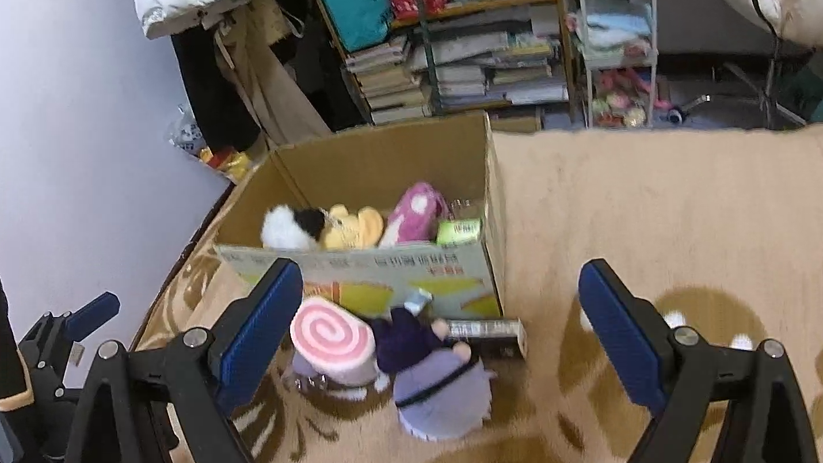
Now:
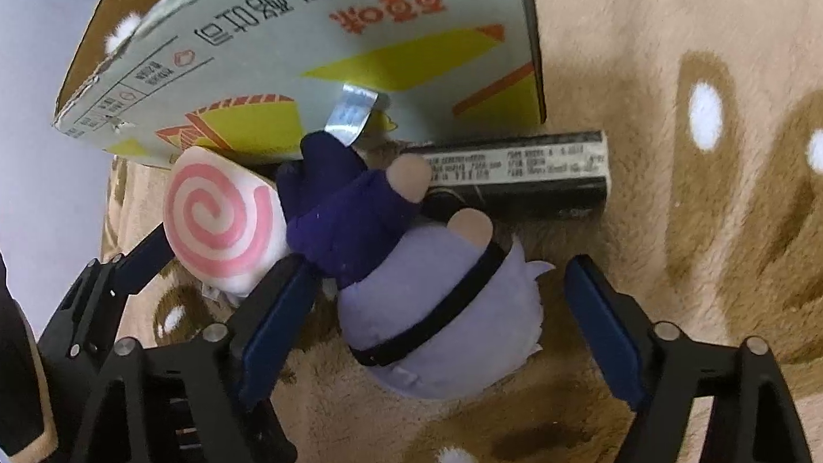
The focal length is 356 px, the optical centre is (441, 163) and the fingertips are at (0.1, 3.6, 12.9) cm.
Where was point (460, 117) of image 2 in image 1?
[463, 309]
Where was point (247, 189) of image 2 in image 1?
[354, 325]
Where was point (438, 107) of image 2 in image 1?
[454, 304]
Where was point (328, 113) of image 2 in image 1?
[406, 298]
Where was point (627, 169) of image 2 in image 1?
[539, 339]
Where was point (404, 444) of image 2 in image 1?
out of view
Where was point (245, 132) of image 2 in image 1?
[356, 298]
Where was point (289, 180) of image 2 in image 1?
[380, 326]
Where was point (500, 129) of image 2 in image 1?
[481, 318]
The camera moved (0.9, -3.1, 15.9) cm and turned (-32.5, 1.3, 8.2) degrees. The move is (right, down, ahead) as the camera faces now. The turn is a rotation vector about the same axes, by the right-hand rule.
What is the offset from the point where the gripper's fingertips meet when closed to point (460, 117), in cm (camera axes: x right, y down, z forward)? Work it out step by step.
In image 1: (463, 309)
Lens distortion: too large to triangulate
Estimated depth ≈ 12.5 cm
Right of the camera = (x - centre x) * depth / focal length = (460 - 441) * 12.5 / 356 = 0.7 cm
Down from the camera = (y - centre y) * depth / focal length = (117 - 163) * 12.5 / 356 = -1.6 cm
Offset = (right, down, depth) - fingertips = (0.7, -1.6, 12.5) - (0.1, 3.6, 12.9) = (0.6, -5.2, -0.4) cm
Would closing now pinch that exact spot? no
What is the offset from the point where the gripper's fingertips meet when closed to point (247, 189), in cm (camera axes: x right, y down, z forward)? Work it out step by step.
In image 1: (354, 325)
Lens distortion: too large to triangulate
Estimated depth ≈ 12.5 cm
Right of the camera ≈ -7.6 cm
Down from the camera ≈ 1.0 cm
Offset = (right, down, depth) - fingertips = (-7.6, 1.0, 12.5) - (0.1, 3.6, 12.9) = (-7.7, -2.6, -0.4) cm
Would closing now pinch that exact spot? no
